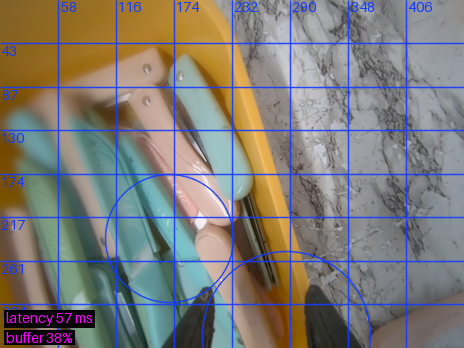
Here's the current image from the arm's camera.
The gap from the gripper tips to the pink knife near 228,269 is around 0.034 m.
